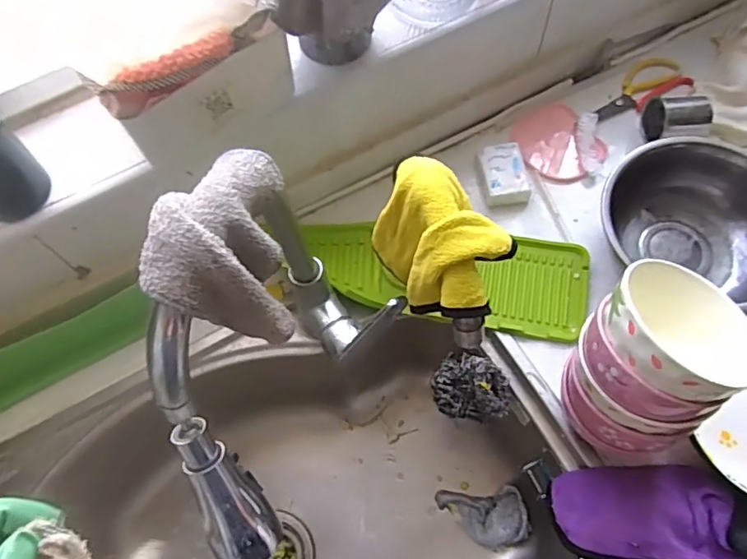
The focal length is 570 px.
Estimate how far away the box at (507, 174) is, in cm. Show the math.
Endpoints: (498, 144), (510, 205)
Physical span ≈ 7.6 cm
Span in pixels = √((510 - 498)² + (205 - 144)²) = 62 px
Distance from the camera = focal length × physical span / span in pixels = 570 × 7.6 / 62 = 69.9 cm
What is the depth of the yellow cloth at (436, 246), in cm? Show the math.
Endpoints: (425, 156), (425, 313)
Physical span ≈ 12.1 cm
Span in pixels = 313 - 156 = 157 px
Distance from the camera = focal length × physical span / span in pixels = 570 × 12.1 / 157 = 43.9 cm
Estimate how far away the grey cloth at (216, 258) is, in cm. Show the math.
Endpoints: (247, 148), (249, 337)
Physical span ≈ 11.3 cm
Span in pixels = √((249 - 247)² + (337 - 148)²) = 189 px
Distance from the camera = focal length × physical span / span in pixels = 570 × 11.3 / 189 = 34.1 cm
